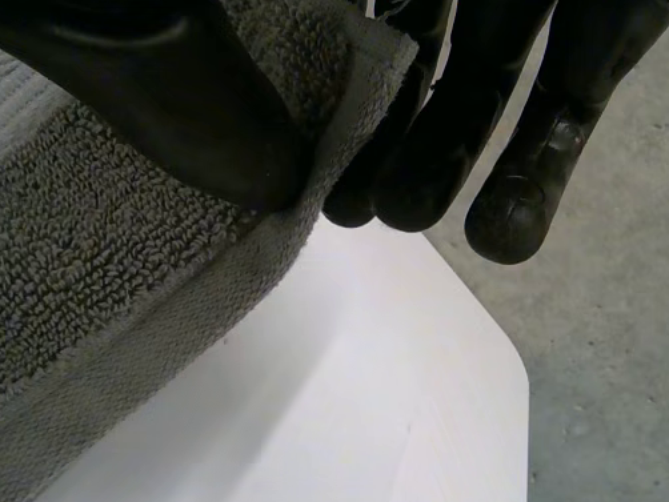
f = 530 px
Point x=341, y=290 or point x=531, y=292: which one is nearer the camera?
Point x=341, y=290.
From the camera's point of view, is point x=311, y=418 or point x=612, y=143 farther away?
Point x=612, y=143.
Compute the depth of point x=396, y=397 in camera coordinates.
341 mm.
